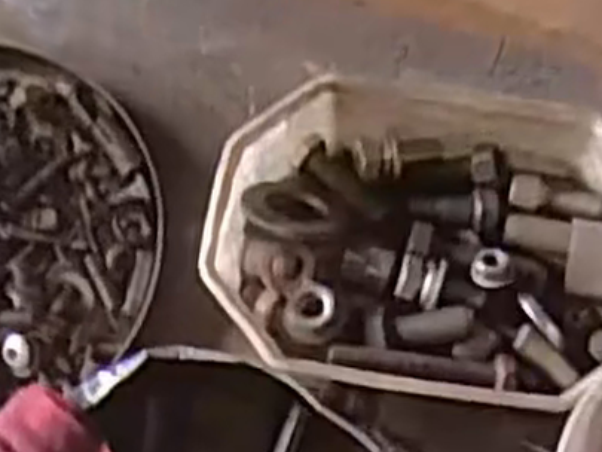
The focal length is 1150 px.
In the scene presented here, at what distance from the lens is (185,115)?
1.783ft

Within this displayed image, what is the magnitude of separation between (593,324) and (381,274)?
0.092 metres

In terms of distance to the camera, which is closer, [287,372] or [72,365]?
[287,372]

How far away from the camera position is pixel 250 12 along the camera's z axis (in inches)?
21.56

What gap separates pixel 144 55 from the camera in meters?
0.546

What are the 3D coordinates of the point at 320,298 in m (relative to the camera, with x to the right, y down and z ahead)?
(0.008, 0.029, 0.459)

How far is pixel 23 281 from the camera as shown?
49.0 centimetres

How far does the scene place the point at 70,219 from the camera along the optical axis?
499 mm

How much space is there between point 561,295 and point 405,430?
0.290ft

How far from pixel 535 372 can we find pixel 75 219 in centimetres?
20.6

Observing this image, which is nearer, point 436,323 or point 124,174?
point 436,323

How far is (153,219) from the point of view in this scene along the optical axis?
0.502 meters

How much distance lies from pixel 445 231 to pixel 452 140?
0.040 meters

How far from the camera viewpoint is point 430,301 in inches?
18.06

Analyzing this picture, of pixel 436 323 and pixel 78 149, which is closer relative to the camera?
pixel 436 323

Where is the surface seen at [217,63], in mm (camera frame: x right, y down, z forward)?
(-39, -77, 547)

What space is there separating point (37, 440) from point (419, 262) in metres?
0.165

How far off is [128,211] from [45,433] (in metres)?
0.109

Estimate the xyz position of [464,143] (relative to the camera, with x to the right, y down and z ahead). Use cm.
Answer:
(7.0, -3.5, 49.4)

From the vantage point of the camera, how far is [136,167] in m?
0.505

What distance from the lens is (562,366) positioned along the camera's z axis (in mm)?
457
